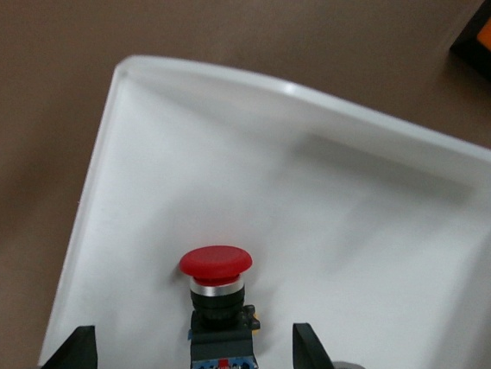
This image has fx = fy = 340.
(1) my fingertips and the red button, less than 8 centimetres apart? Reply YES or NO.
Solution: YES.
